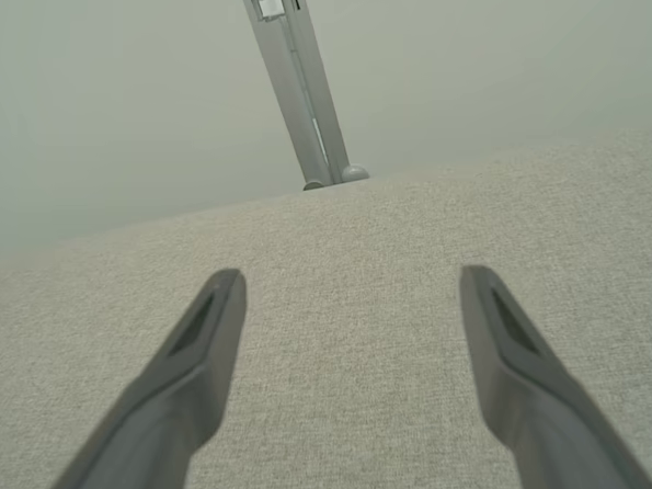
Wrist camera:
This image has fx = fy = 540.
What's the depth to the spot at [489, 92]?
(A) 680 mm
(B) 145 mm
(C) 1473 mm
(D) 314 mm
A

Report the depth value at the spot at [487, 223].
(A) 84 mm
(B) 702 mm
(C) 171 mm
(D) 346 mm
D

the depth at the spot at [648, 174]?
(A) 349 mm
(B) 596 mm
A

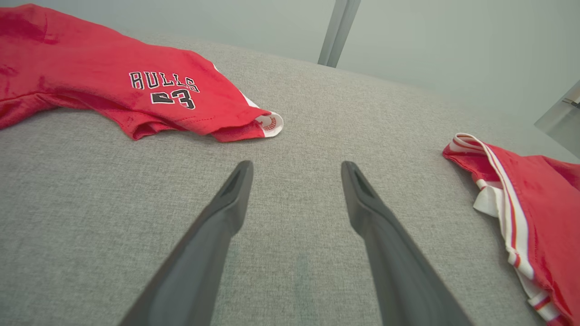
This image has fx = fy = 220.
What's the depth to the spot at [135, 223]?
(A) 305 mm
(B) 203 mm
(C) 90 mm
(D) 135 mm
D

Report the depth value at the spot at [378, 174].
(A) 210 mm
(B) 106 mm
A

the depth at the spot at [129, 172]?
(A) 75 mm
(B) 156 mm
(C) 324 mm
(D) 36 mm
B

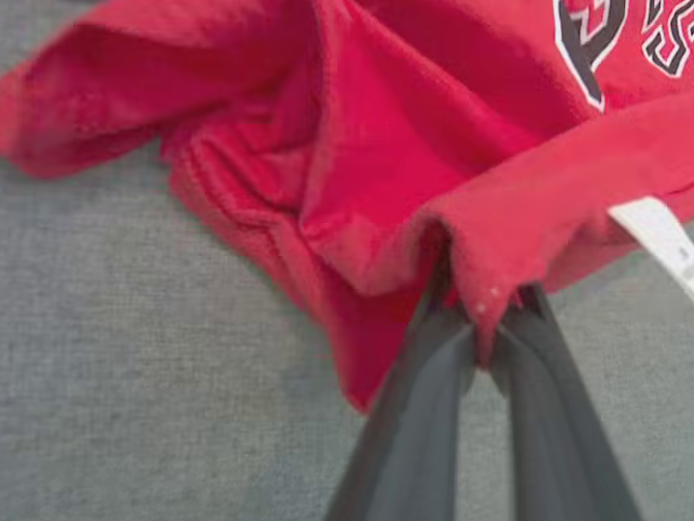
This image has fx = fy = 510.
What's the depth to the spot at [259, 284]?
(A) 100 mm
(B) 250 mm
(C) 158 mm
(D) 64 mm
C

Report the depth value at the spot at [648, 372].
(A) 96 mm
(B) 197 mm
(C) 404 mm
B

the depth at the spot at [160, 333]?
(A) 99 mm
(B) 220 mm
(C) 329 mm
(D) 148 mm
D

